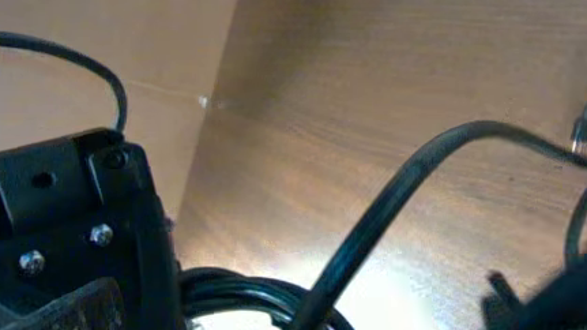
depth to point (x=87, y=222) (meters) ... 0.17
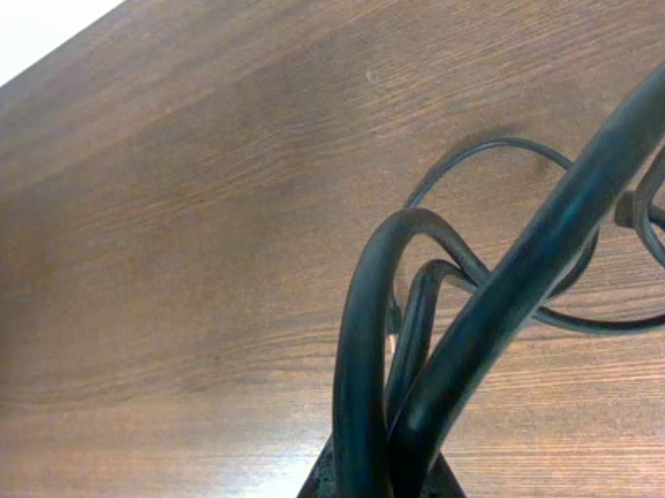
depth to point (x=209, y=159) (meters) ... 0.52
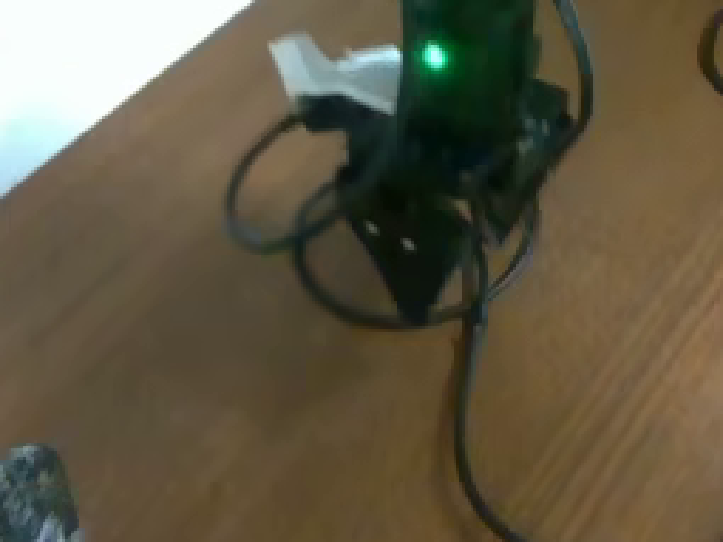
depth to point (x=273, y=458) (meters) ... 0.47
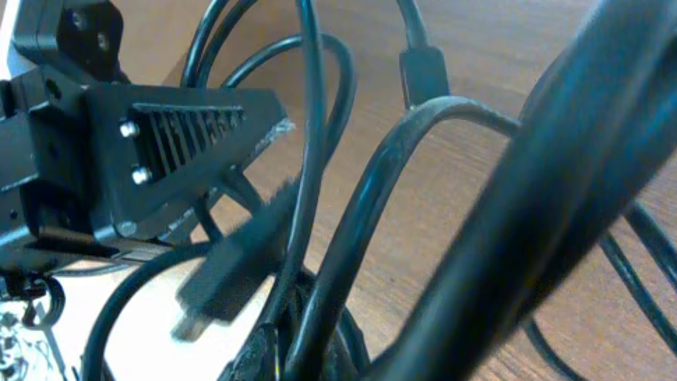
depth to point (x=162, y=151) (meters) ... 0.18
